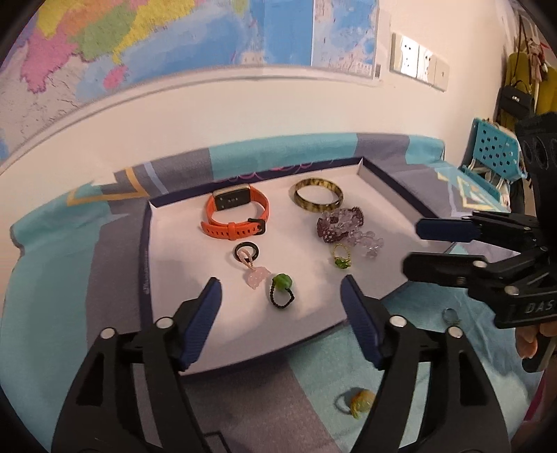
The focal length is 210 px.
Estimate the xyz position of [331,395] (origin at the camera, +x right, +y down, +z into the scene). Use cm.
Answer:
(3.4, 11.3, 10.5)

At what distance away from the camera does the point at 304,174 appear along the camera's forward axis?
26.9 centimetres

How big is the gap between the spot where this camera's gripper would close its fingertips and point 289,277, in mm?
34

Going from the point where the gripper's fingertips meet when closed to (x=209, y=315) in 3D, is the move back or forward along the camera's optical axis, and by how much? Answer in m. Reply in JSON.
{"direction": "back", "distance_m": 0.039}

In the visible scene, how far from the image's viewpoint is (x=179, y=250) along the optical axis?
0.623ft

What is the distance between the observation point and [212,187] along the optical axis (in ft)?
0.750

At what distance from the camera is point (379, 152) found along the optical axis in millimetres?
382

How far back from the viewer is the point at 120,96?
7.02 inches

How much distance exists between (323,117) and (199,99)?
198 mm

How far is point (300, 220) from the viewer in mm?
227

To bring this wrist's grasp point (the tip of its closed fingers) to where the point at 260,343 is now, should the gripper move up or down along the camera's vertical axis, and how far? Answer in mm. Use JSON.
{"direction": "down", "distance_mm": 48}

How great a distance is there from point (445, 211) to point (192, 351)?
0.351m

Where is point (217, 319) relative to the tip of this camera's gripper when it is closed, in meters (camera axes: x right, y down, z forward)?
(-0.046, 0.036, 0.014)

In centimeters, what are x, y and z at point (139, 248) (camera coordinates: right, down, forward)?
(-11.9, 2.1, 15.3)

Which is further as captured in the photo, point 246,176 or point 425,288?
point 246,176

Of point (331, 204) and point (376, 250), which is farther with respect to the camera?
point (331, 204)

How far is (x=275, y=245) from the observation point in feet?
0.657

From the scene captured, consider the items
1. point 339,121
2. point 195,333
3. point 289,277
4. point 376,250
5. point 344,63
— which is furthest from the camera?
point 339,121

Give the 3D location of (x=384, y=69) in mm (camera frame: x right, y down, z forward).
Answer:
(196, -292, 288)

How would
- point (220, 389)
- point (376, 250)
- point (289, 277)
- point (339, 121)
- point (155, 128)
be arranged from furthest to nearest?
point (339, 121) → point (155, 128) → point (376, 250) → point (289, 277) → point (220, 389)

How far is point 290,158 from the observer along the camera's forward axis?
317 mm

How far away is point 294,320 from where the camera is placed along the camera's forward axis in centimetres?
14.7

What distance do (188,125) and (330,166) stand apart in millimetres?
202

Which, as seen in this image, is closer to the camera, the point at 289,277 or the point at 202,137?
the point at 289,277

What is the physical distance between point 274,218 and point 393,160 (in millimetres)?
339

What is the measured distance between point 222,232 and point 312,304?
10.3 cm

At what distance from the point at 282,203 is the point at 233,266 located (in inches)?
3.89
